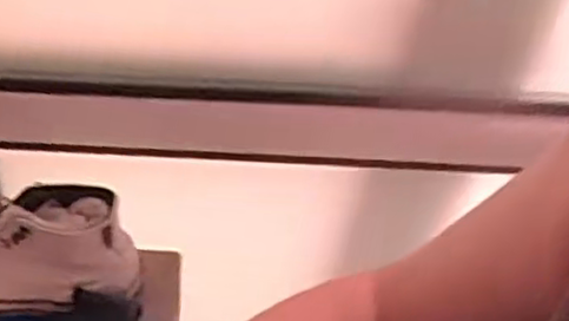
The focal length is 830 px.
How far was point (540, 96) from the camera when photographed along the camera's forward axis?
663 mm

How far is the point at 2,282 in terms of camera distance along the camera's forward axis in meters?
0.664

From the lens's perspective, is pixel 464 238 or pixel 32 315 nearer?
pixel 464 238

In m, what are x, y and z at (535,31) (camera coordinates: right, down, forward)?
(0.180, -0.093, 0.660)

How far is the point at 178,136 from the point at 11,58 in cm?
14.8

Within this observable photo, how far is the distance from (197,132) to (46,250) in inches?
6.15

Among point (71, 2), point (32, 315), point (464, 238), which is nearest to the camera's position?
point (464, 238)

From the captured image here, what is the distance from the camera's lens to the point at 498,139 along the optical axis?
68.8cm

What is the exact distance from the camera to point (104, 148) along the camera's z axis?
2.221 feet

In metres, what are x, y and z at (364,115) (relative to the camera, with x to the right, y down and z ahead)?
(0.059, -0.034, 0.659)

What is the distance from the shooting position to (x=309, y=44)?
0.609 metres

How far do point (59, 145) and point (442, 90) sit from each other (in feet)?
1.007

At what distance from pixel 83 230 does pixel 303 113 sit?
196 millimetres

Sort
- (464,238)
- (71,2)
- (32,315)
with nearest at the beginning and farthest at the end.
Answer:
(464,238) < (71,2) < (32,315)

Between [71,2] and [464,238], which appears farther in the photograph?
[71,2]

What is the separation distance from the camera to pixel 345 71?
2.101ft

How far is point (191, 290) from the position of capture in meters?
0.788

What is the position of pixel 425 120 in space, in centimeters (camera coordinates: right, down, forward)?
(10.5, -2.9, 66.8)

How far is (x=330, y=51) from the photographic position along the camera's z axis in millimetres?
621

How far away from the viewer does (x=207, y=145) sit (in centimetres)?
67.9

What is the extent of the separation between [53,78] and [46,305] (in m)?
0.194

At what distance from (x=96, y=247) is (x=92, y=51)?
0.529 feet
